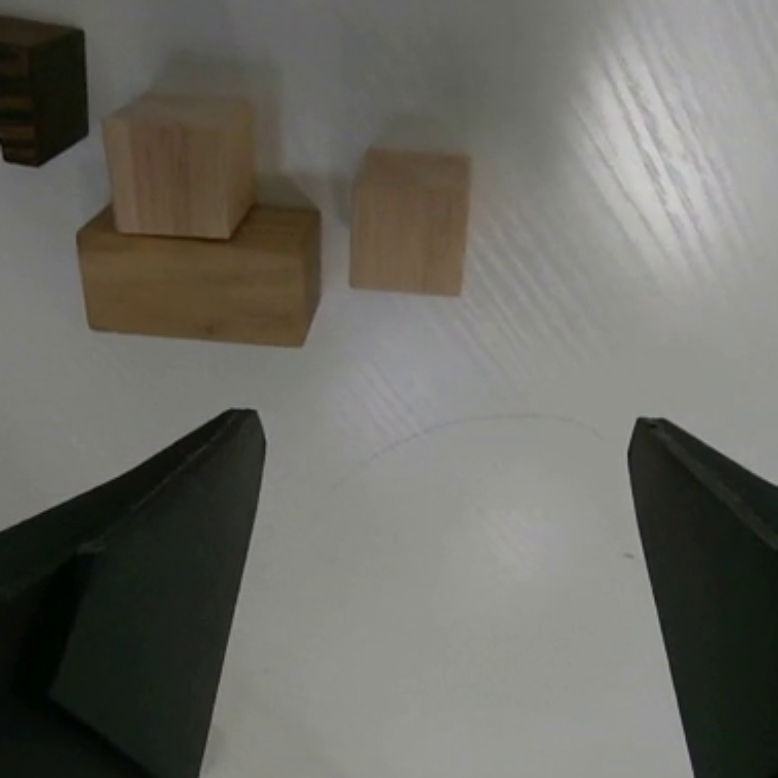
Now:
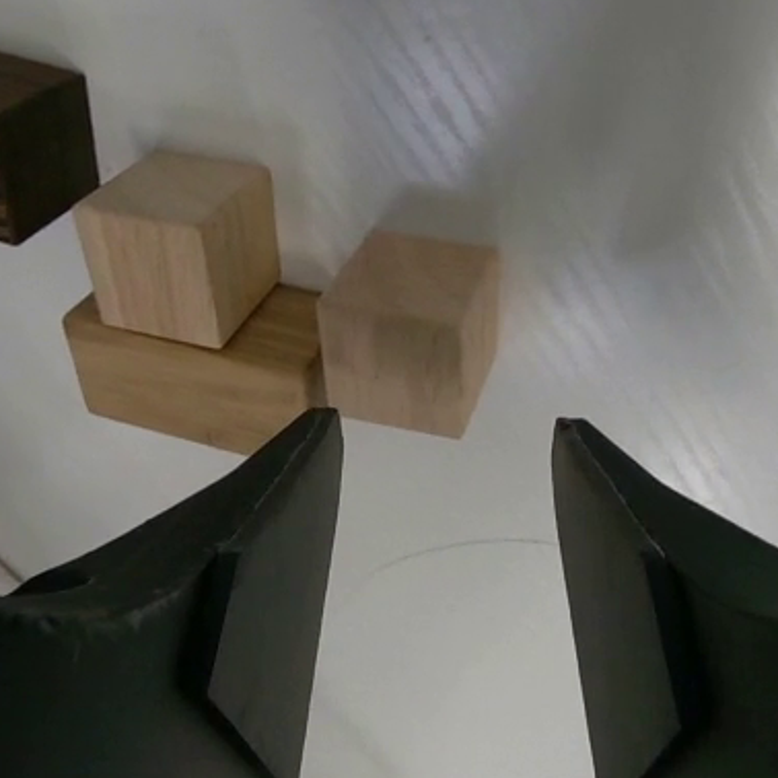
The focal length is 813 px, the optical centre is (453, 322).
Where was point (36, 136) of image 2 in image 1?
[55, 73]
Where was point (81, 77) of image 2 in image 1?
[81, 32]
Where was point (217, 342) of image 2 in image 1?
[226, 233]
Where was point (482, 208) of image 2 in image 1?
[427, 116]
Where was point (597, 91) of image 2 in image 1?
[511, 14]
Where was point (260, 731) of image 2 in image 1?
on the gripper
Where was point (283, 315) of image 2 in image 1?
[269, 220]
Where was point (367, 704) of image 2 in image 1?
[322, 649]
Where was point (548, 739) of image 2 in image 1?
[494, 637]
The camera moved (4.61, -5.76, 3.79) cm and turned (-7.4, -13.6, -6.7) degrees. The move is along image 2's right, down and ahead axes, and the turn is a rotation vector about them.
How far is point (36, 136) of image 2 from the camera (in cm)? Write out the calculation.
In image 1: (55, 73)
Lens distortion: small
Corrected for the turn = (55, 73) rotated by (7.4, 13.6, 6.7) degrees = (295, -56)
Shift in x = 295 - 36 = 259 px
Pixels from centre = 295 - 453 = -158 px
Depth = (focal length · move right - pixels from centre · move ahead) / shift = (813 · 4.61 - (-158) · 3.79) / 259 = (3747.93 - (-598.82)) / 259 = 4346.75 / 259 = 16.8 cm
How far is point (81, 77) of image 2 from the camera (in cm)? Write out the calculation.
In image 1: (81, 32)
Lens distortion: small
Corrected for the turn = (81, 32) rotated by (7.4, 13.6, 6.7) degrees = (321, -97)
Shift in x = 321 - 81 = 240 px
Pixels from centre = 321 - 453 = -132 px
Depth = (focal length · move right - pixels from centre · move ahead) / shift = (813 · 4.61 - (-132) · 3.79) / 240 = (3747.93 - (-500.28)) / 240 = 4248.21 / 240 = 17.7 cm
